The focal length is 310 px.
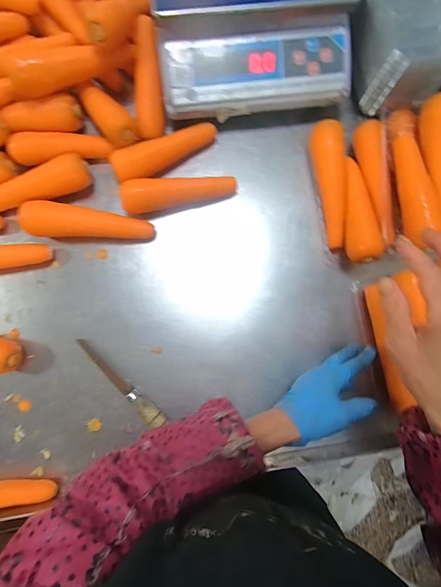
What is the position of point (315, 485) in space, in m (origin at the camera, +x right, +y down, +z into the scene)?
(0.375, 0.756, 1.207)

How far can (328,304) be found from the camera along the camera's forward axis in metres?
0.463

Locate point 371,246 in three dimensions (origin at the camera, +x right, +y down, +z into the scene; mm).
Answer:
(200, -63, 408)

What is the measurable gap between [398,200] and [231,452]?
403mm

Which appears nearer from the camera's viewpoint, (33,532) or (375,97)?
(33,532)

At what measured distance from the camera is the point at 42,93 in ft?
1.437

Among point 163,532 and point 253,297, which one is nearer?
point 163,532

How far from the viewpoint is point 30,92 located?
1.416 ft

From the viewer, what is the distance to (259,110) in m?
0.462

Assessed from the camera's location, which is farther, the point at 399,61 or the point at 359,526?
the point at 359,526

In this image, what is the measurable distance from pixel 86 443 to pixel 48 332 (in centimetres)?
16.9

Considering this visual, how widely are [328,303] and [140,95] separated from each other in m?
0.417

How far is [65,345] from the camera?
0.446 m

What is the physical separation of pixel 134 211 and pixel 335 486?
1.293m

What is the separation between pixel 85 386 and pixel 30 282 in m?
0.177

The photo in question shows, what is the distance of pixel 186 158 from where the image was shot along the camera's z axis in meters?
0.492

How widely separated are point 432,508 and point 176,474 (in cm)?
25.7

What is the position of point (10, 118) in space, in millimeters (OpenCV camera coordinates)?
(-301, -251, 439)

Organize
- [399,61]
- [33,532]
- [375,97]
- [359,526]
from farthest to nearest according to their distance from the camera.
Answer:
1. [359,526]
2. [375,97]
3. [399,61]
4. [33,532]

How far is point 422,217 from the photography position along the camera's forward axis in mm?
416

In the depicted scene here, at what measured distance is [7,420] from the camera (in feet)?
1.418

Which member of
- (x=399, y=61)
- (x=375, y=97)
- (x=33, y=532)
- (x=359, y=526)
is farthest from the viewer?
(x=359, y=526)

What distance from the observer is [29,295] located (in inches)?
18.05
